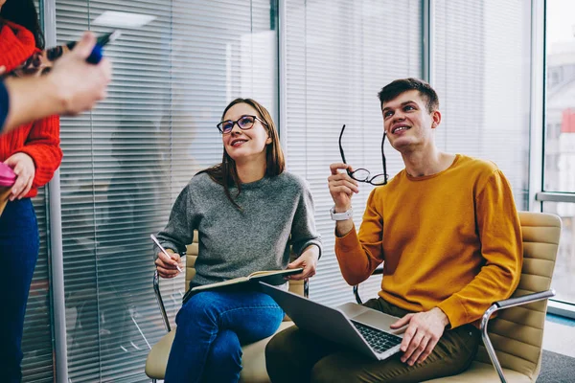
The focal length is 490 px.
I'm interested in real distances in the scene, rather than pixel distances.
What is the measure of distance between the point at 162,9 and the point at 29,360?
1.90 m

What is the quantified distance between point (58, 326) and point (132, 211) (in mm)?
655

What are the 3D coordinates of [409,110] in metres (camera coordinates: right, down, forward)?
(0.45, -0.30, 1.81)

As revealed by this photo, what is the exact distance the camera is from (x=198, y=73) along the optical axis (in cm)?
278

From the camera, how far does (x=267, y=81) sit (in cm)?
304

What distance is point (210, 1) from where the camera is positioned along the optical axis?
2.81 metres

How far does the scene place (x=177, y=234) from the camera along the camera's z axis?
2.10 m

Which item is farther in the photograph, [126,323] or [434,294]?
[126,323]

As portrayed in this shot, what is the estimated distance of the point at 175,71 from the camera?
2.71 meters

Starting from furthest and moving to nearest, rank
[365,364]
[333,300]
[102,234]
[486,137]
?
[486,137], [333,300], [102,234], [365,364]

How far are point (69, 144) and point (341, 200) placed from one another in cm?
144

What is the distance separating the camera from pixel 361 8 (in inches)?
134

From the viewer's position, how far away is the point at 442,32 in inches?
148

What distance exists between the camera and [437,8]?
3.74 metres

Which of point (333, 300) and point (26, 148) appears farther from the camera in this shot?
point (333, 300)

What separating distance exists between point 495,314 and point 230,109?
1.34 m

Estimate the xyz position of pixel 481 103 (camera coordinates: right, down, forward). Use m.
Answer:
(1.57, -0.71, 3.96)

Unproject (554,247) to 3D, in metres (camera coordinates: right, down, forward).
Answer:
(0.89, 0.19, 1.64)

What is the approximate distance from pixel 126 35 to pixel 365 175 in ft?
5.08

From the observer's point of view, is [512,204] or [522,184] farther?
[522,184]

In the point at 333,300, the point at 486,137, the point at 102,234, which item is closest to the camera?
the point at 102,234

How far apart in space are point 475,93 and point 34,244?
11.4ft

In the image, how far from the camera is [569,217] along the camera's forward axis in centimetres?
388
